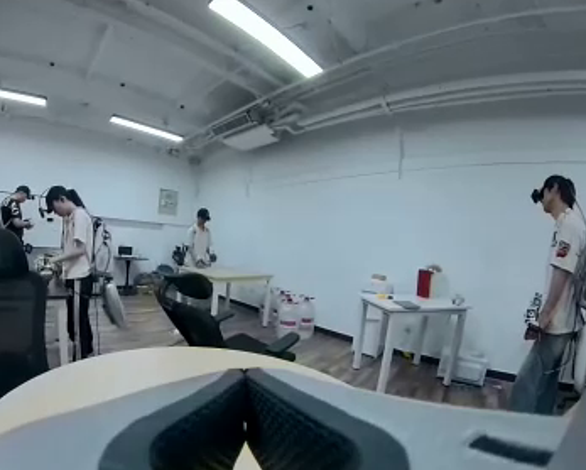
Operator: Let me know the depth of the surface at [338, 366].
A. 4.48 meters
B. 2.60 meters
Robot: B.
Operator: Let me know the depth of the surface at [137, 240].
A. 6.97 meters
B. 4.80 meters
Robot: B.
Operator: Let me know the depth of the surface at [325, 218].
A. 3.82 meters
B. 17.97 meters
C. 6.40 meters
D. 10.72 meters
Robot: A.
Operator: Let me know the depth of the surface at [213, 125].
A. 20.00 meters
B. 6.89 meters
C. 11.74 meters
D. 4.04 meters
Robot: D.
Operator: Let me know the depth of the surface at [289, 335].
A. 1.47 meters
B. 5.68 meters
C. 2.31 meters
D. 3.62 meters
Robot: A.
